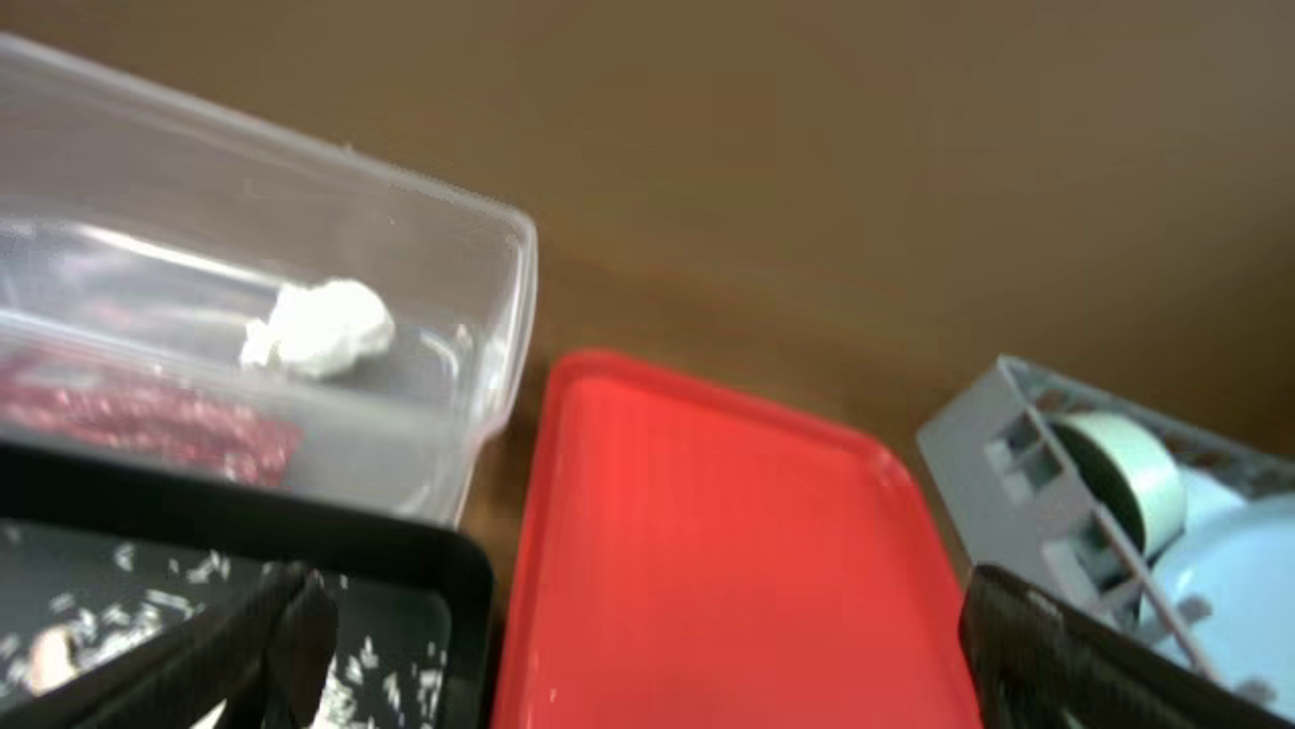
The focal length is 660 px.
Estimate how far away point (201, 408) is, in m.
0.273
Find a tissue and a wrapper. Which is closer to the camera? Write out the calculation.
Tissue: at (320, 329), depth: about 35.6 cm
Wrapper: at (142, 416), depth: about 27.8 cm
Compare the depths: 27.8 < 35.6
Closer: wrapper
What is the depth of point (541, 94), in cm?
54.1
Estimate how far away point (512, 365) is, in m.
0.303
